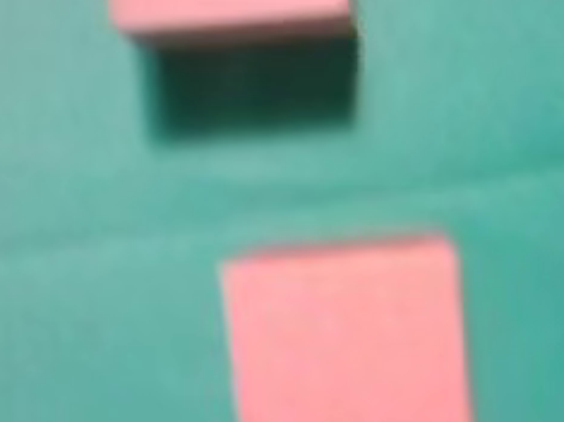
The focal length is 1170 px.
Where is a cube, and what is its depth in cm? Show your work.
Position in the image: (346, 346)
Edges: (236, 381), (466, 360)
Size in the image = sqrt((466 - 236)^2 + (381 - 360)^2) = 231 px
Physical size: about 3.0 cm
Depth = focal length * physical size / size in the image = 1170 * 3.0 / 231 = 15.2 cm
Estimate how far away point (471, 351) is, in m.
0.184
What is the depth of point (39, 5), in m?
0.173
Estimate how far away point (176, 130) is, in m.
0.176
